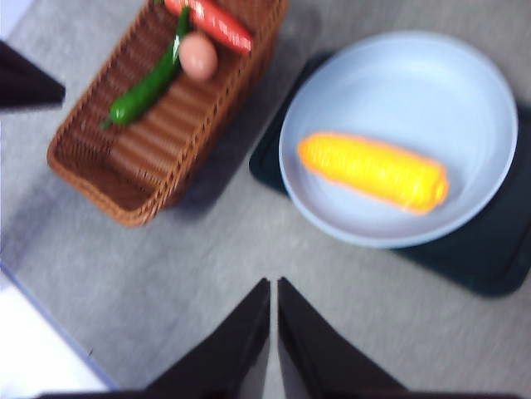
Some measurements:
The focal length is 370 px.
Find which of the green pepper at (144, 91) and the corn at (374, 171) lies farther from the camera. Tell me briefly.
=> the green pepper
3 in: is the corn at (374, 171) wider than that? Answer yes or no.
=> No
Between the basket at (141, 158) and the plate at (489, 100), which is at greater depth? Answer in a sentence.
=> The farther one is the basket.
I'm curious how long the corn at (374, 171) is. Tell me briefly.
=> 5.2 in, roughly.
